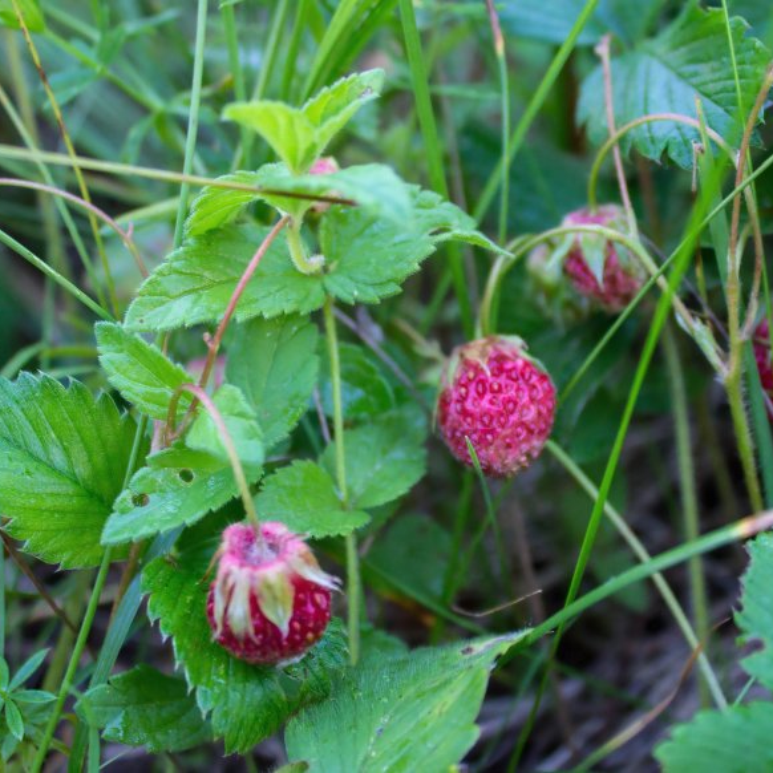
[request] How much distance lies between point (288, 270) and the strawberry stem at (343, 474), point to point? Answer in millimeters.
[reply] Straight line: 24 mm.
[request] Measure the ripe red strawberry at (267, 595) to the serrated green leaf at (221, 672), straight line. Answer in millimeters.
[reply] They're about 16 mm apart.
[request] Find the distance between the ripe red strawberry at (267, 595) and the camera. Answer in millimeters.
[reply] 139 mm.
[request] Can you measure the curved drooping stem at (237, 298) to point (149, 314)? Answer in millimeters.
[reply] About 10 mm.
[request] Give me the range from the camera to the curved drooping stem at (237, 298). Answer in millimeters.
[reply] The depth is 152 mm.
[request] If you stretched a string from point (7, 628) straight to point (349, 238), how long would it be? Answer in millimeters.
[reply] Estimated: 75 mm.
